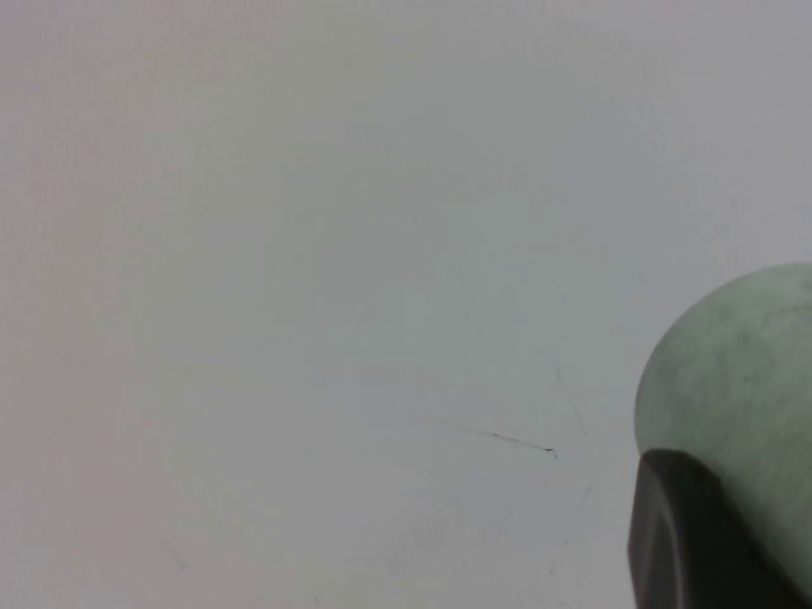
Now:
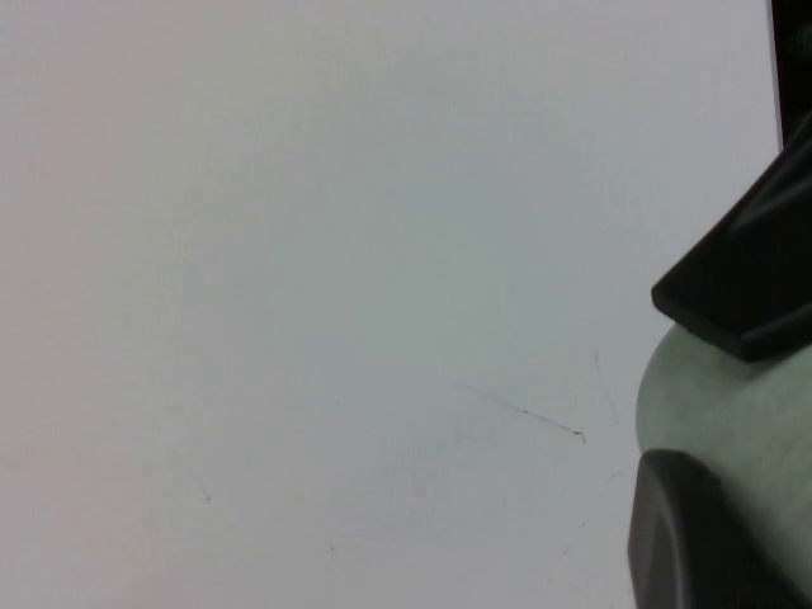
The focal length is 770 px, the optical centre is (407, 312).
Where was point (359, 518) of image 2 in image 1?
[339, 565]
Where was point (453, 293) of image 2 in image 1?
[406, 328]
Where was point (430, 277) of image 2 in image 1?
[382, 314]
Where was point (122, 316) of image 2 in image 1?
[74, 394]
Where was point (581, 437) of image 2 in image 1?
[551, 453]
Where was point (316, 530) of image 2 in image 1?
[297, 584]
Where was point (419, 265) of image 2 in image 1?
[369, 304]
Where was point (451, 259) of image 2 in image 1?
[400, 294]
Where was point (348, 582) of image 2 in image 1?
out of view
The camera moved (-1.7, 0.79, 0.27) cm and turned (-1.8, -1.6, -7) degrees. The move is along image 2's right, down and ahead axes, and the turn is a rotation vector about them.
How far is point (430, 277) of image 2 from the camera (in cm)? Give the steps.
Match in image 1: (382, 314)
Lens distortion: small
With the camera's turn undone = (382, 314) rotated by (1.8, 1.6, 7) degrees = (405, 288)
Parallax in x = 405 - 430 = -25 px
Pixels from centre = 405 - 407 = -2 px
Depth = (focal length · move right - pixels from centre · move ahead) / parallax = (770 · (-1.7) - (-2) · 0.27) / (-25) = (-1309 - (-0.54)) / (-25) = -1308.46 / (-25) = 52.3 cm
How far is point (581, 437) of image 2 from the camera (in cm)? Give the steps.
Match in image 1: (551, 453)
Lens distortion: small
With the camera's turn undone = (551, 453) rotated by (1.8, 1.6, 7) degrees = (556, 447)
Parallax in x = 556 - 581 = -25 px
Pixels from centre = 556 - 407 = 149 px
Depth = (focal length · move right - pixels from centre · move ahead) / parallax = (770 · (-1.7) - 149 · 0.27) / (-25) = (-1309 - 40.23) / (-25) = -1349.23 / (-25) = 54.0 cm
